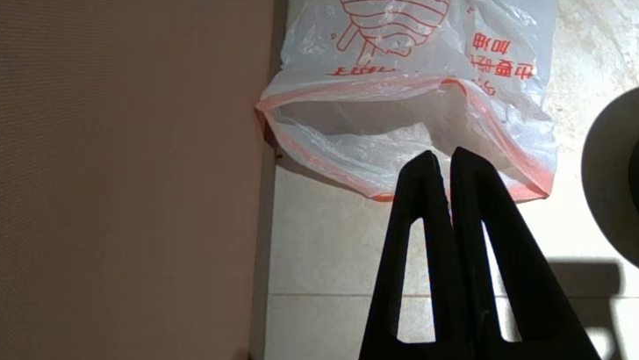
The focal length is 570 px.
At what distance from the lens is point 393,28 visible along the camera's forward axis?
31.15 inches

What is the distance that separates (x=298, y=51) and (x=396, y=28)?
0.14m

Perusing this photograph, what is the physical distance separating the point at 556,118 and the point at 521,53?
0.342 ft

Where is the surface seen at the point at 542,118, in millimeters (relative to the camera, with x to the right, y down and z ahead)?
(297, -82, 735)

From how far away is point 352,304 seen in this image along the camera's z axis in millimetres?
699

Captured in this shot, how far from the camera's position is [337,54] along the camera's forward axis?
79.2 centimetres

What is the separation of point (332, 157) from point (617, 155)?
1.241 feet

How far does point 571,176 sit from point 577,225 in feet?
0.22

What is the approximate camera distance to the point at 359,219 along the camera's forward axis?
72.9 centimetres

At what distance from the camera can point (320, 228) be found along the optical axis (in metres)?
0.73

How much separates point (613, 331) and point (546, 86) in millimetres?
331

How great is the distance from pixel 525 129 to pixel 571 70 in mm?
111

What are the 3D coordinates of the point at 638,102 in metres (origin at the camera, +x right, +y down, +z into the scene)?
(0.432, -0.107, 0.730)

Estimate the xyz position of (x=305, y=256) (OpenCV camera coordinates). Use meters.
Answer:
(-0.016, 0.096, 0.723)

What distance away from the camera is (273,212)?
0.74 metres

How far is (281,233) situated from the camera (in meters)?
0.74

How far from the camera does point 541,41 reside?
2.506 ft

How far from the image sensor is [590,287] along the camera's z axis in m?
0.67
